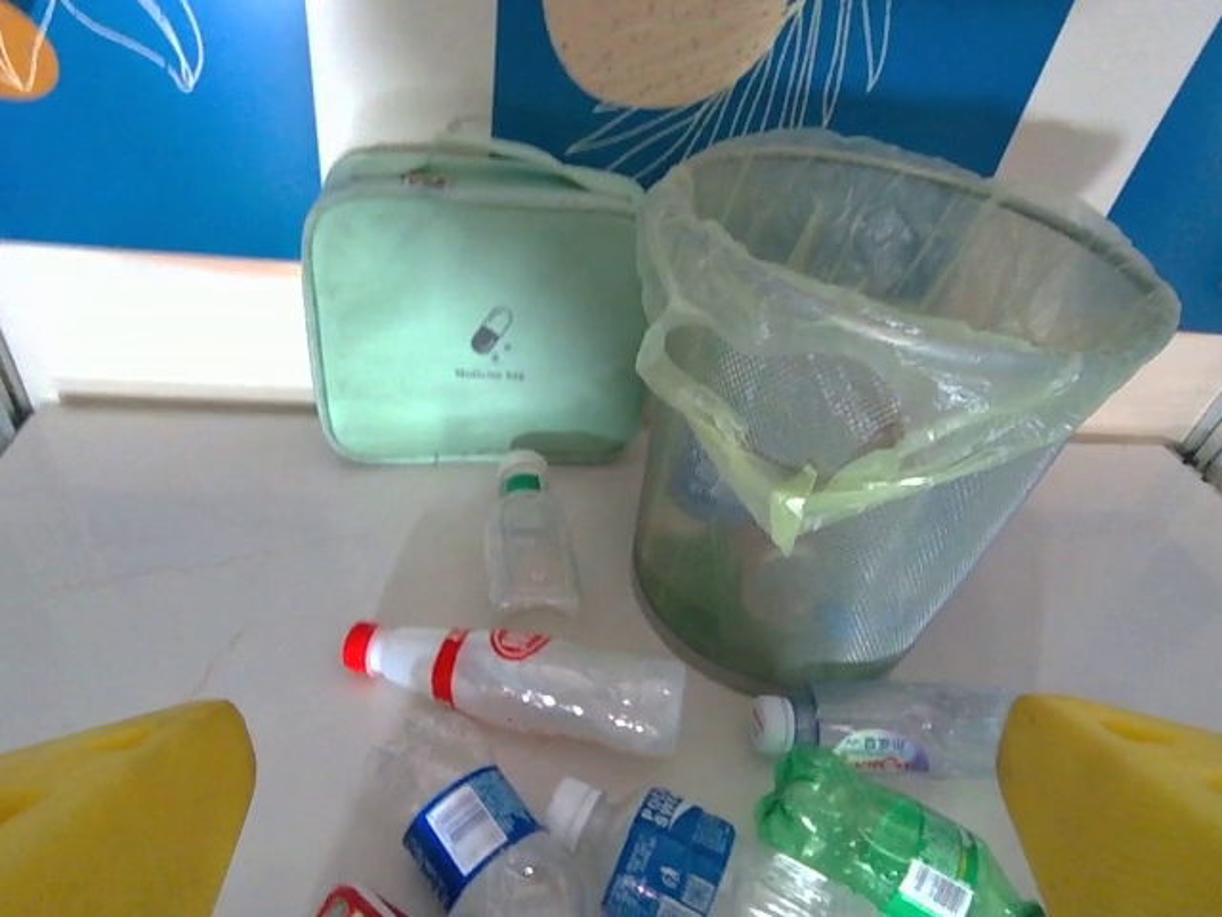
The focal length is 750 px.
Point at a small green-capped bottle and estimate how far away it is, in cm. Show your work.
Pixel: (526, 533)
Edge pixels: (485, 539), (565, 531)
Size in the image = sqrt((565 - 485)^2 + (539 - 531)^2) = 80 px
Physical size ≈ 5.4 cm
Depth = focal length * physical size / size in the image = 750 * 5.4 / 80 = 50.6 cm
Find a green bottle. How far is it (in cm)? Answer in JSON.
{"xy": [888, 841], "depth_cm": 36.7}
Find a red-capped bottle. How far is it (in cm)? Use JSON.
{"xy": [516, 679], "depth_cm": 41.8}
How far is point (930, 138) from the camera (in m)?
0.596
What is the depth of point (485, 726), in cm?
44.2
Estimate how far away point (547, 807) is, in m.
0.411
